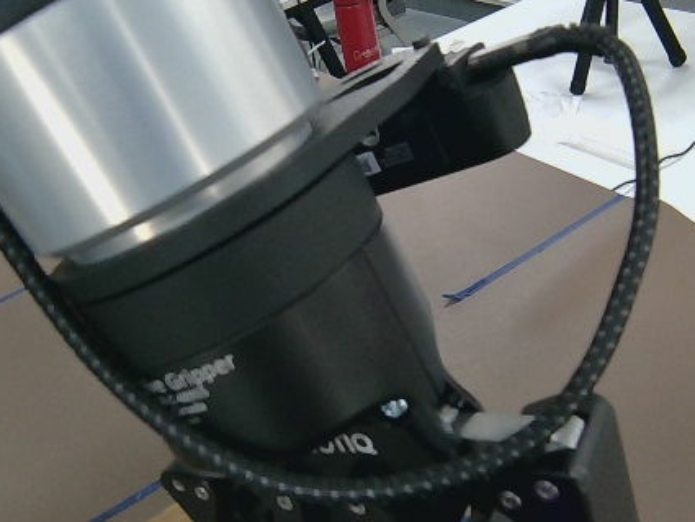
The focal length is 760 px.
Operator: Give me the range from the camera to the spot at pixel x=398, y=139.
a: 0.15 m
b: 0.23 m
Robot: b
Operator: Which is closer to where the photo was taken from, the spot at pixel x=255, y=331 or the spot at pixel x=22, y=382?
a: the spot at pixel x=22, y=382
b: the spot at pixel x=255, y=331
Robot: b
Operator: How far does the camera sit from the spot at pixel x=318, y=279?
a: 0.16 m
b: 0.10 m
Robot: a
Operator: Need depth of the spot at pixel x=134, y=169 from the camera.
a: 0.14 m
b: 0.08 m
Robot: a
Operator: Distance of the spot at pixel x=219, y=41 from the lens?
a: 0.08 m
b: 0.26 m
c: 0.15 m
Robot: c
